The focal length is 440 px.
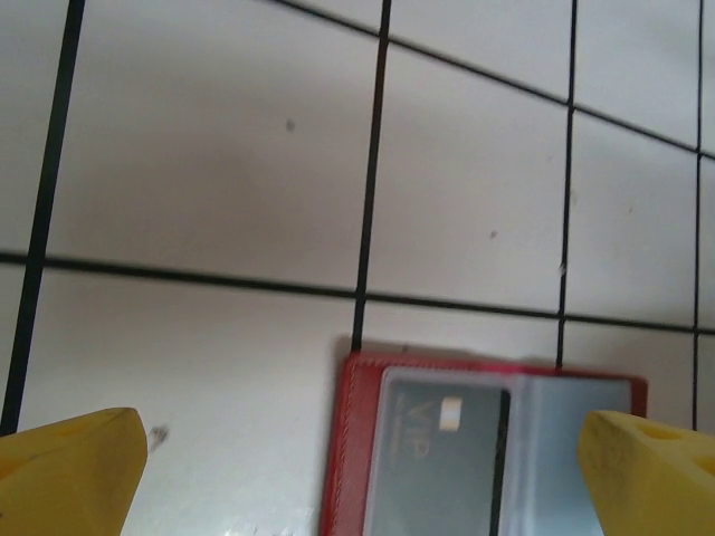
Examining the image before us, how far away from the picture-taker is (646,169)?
0.228 meters

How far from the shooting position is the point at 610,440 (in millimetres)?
84

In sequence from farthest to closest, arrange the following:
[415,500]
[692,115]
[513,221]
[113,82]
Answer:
[692,115] > [513,221] > [415,500] > [113,82]

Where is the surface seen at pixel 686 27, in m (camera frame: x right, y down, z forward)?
(0.187, -0.137, 0.248)

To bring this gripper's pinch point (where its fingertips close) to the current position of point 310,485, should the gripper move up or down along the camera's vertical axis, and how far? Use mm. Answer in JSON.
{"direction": "down", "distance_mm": 39}

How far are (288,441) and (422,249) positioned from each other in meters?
0.085

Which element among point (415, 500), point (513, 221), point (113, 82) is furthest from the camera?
point (513, 221)

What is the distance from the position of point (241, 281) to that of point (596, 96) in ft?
0.634

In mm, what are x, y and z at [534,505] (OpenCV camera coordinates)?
(75, 98, 183)

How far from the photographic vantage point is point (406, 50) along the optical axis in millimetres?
174

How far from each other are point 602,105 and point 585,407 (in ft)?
0.478

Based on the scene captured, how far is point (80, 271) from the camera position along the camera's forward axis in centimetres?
12.6

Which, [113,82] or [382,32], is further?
[382,32]

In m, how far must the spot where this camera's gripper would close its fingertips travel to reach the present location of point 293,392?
0.060

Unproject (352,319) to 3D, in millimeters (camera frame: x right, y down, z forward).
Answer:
(-1, 18, 159)

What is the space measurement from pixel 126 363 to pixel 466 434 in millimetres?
122

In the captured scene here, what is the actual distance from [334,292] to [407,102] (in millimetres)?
80

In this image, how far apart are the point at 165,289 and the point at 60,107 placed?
60mm

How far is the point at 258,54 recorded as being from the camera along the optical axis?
0.493 ft

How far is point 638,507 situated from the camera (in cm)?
7.6

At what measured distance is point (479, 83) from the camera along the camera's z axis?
18.7 centimetres

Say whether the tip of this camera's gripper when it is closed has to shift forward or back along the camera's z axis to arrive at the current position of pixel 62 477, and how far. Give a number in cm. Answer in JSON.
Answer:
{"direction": "back", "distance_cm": 2.4}

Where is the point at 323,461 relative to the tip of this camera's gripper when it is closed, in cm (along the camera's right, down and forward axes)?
(-1.2, 3.2, 5.8)

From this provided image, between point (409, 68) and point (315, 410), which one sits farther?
point (409, 68)

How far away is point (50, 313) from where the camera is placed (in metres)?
0.123

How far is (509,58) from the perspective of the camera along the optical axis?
0.640ft

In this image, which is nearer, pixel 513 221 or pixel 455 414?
pixel 455 414
